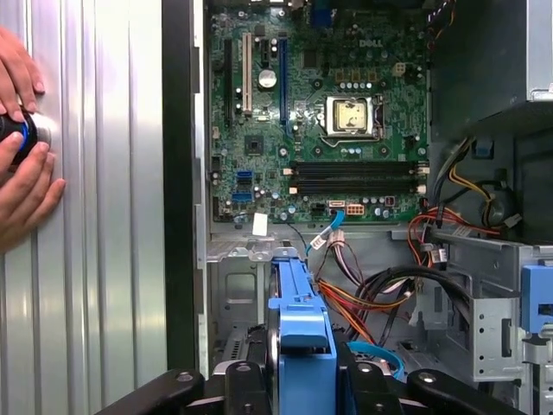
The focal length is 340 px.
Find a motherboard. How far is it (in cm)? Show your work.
Position in the image: (317, 130)
Endpoints: (211, 114), (426, 114)
Size in pixels = 426 - 211 = 215 px
Actual size ~ 24.5 cm
Depth = focal length * actual size / size in pixels = 340 * 24.5 / 215 = 38.7 cm
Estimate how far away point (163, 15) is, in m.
0.227
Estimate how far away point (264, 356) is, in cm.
12.8
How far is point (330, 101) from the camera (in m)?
0.384
